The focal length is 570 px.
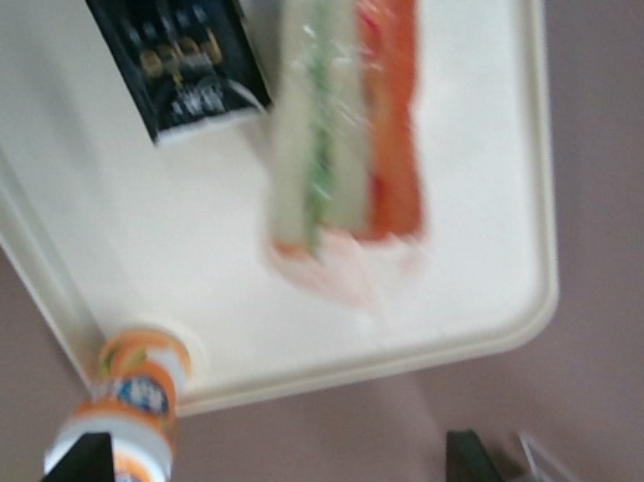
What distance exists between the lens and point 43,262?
0.292 metres

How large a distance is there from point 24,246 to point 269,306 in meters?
0.130

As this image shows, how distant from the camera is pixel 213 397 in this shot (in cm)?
34.1

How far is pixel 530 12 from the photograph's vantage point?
24.3 cm

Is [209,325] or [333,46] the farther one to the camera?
[209,325]

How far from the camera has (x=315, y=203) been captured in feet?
0.668

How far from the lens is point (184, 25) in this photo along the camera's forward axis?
0.213 m

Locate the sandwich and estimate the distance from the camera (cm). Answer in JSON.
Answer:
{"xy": [344, 81], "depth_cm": 19.9}

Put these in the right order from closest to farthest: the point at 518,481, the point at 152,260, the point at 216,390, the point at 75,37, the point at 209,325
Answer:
the point at 75,37, the point at 152,260, the point at 209,325, the point at 216,390, the point at 518,481

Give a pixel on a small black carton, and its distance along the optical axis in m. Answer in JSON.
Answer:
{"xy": [171, 28], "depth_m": 0.214}

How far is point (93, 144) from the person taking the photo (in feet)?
0.868

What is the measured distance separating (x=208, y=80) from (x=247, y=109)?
0.019 meters

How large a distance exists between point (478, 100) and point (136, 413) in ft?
0.704

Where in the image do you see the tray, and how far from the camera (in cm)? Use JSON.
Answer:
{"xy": [477, 277], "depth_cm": 30.8}

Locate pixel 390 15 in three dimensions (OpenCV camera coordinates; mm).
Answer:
(24, -79, 197)

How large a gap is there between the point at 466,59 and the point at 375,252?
0.105 meters

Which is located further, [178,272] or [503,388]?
[503,388]

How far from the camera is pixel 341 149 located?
200 millimetres

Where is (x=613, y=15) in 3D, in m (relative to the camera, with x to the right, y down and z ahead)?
(0.127, -0.099, 0.246)

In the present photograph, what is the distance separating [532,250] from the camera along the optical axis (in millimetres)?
301
